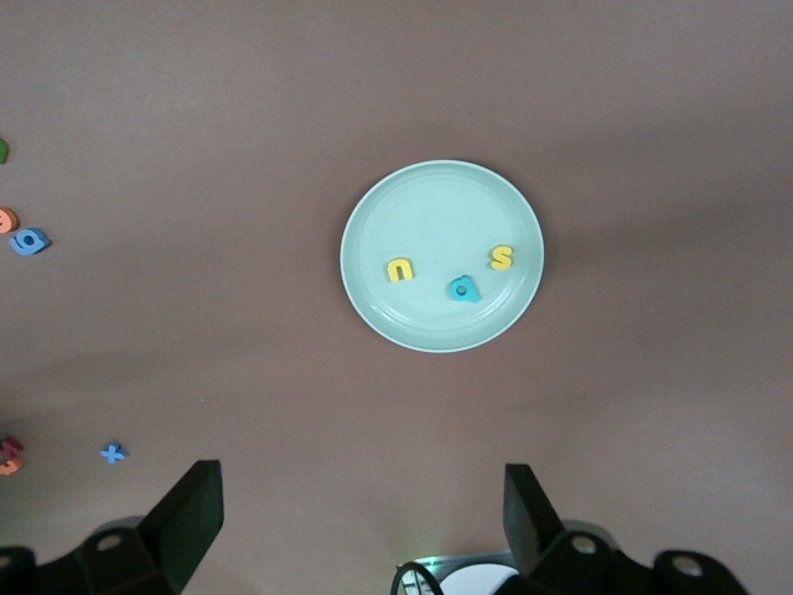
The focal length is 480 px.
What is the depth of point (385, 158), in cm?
45.6
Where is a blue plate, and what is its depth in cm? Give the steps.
Pixel: (444, 254)
Endpoints: (341, 255), (543, 255)
Size in the image = 543 - 341 = 202 px
Physical size ~ 19.7 cm
Distance from the camera = focal length * physical size / size in the image = 480 * 19.7 / 202 = 46.8 cm
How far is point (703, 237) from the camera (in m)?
0.477
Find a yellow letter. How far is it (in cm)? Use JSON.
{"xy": [400, 265], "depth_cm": 49.0}
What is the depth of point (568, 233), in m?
0.480
